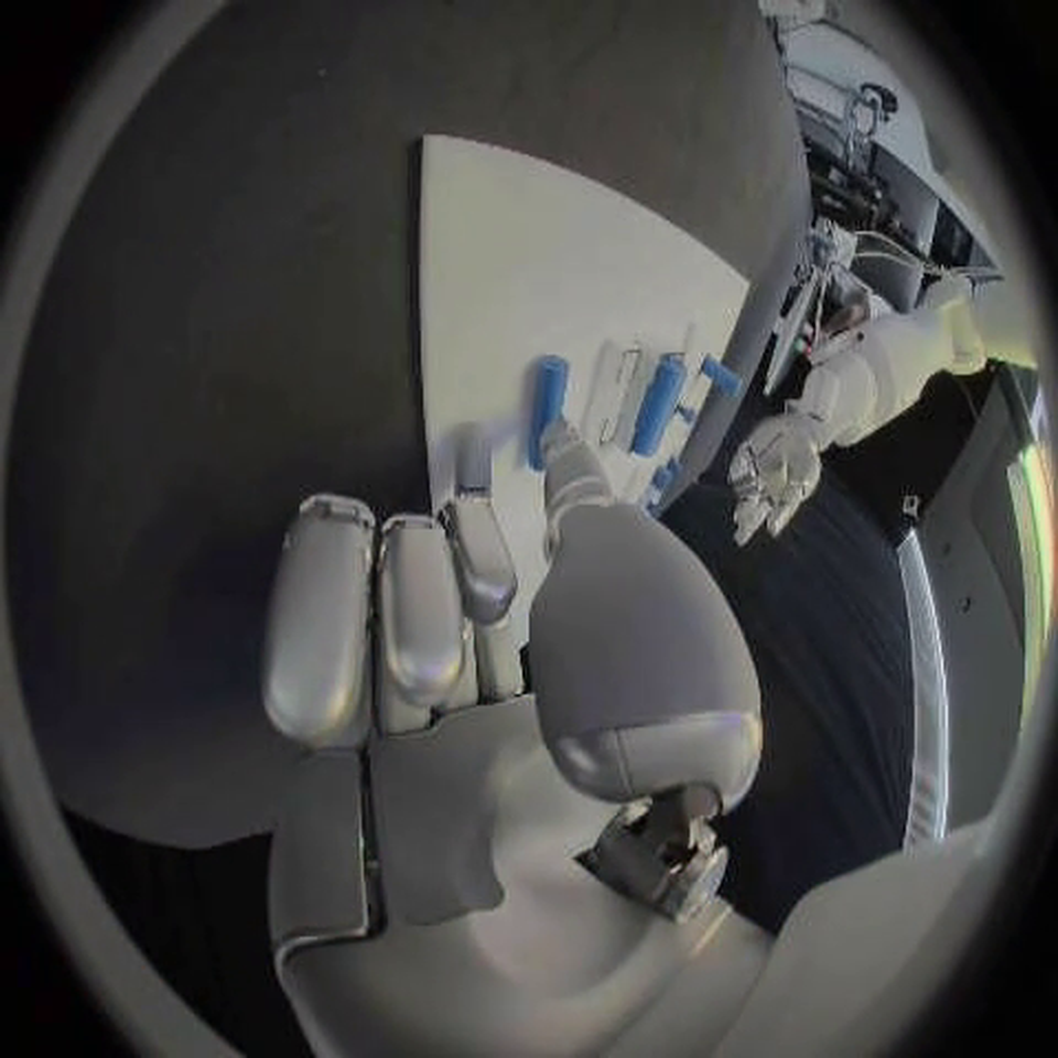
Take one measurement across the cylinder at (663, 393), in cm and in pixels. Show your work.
Physical span ≈ 6.5 cm
Endpoints: (640, 455), (677, 356)
Apparent span = √((677 - 640)² + (455 - 356)²) = 106 px
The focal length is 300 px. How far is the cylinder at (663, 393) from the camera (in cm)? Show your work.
Distance from the camera = focal length × physical span / apparent span = 300 × 6.5 / 106 = 18.4 cm
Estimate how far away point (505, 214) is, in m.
0.085
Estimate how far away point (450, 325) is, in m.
0.098
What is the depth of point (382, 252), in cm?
7.0
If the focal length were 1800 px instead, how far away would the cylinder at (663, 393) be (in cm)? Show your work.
Distance from the camera = focal length × physical span / apparent span = 1800 × 6.5 / 106 = 110.4 cm
